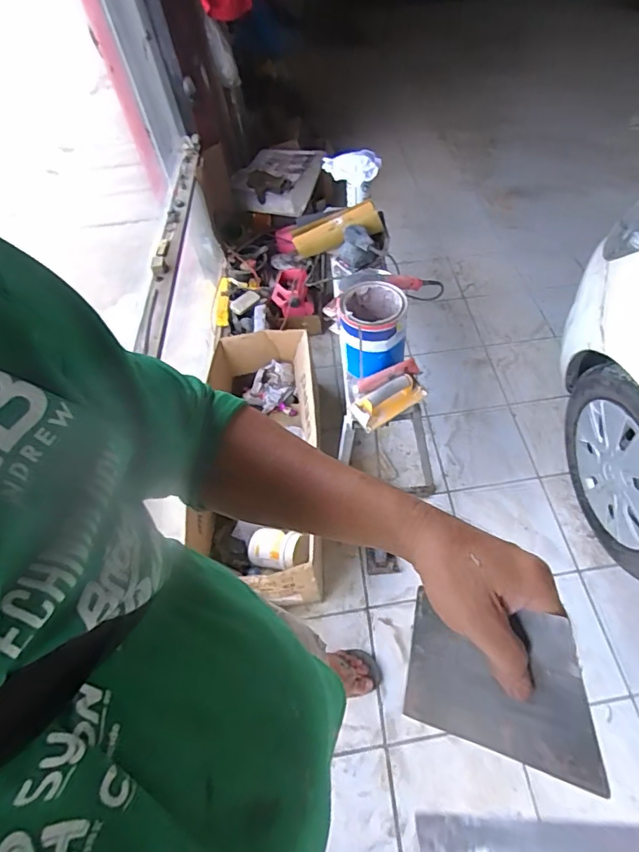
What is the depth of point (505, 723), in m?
0.34
